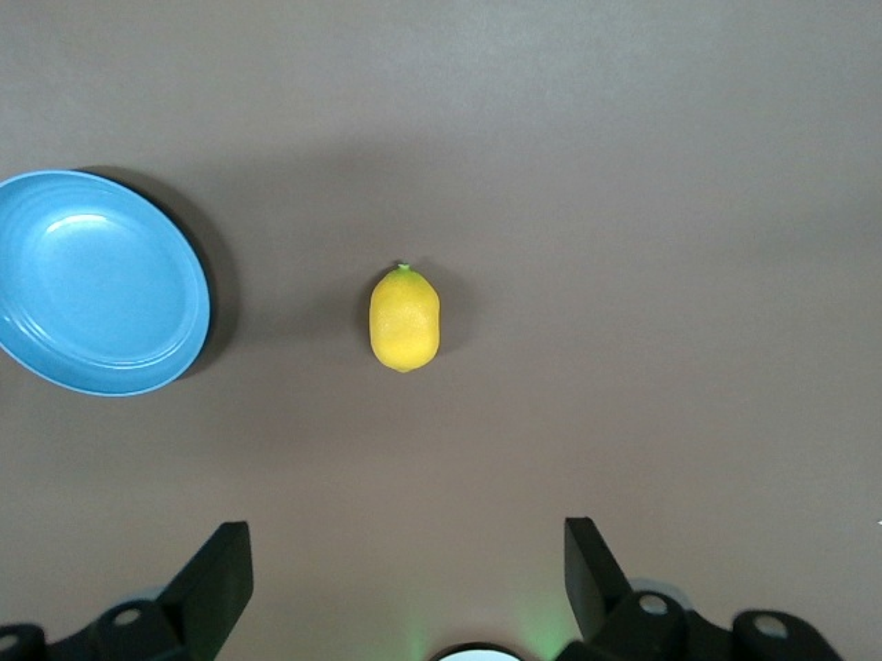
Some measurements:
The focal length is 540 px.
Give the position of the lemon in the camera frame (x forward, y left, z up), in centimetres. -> (42.2, 3.0, 2.1)
